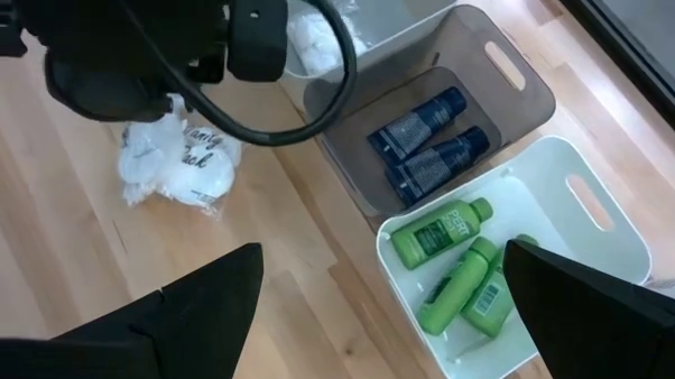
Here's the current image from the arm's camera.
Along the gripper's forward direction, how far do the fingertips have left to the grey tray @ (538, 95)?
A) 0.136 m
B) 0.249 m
B

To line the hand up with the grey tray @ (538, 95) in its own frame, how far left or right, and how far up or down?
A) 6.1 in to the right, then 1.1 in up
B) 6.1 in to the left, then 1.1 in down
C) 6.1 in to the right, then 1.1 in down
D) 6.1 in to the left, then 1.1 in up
A

